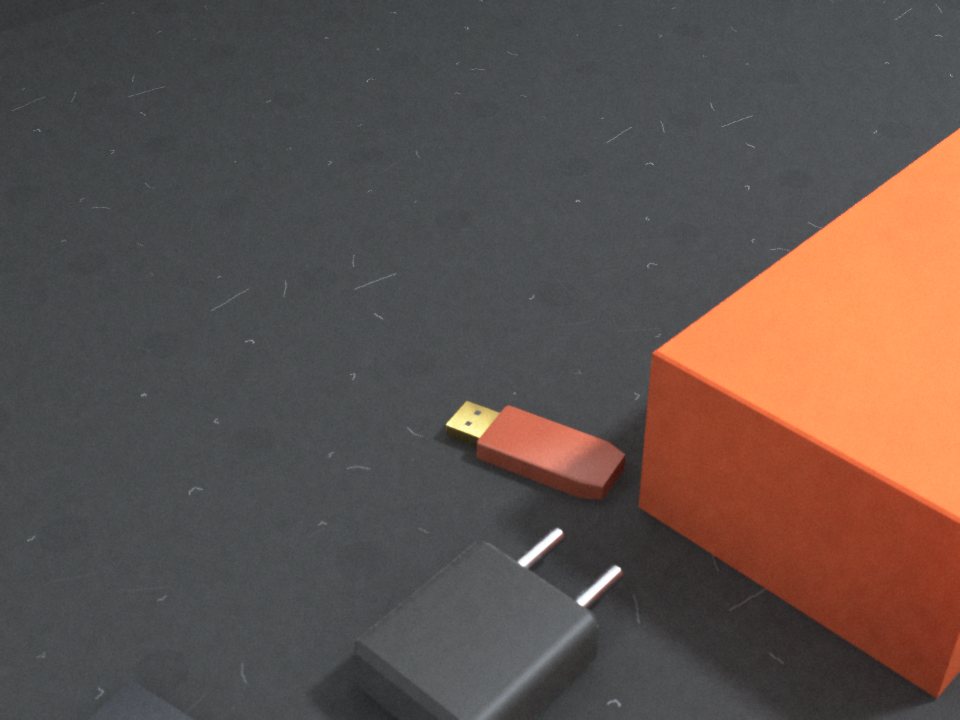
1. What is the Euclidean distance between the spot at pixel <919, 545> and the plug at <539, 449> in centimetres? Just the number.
11.2
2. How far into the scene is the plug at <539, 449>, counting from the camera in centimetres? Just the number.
36.0
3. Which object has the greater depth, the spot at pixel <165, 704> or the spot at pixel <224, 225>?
spot at pixel <224, 225>
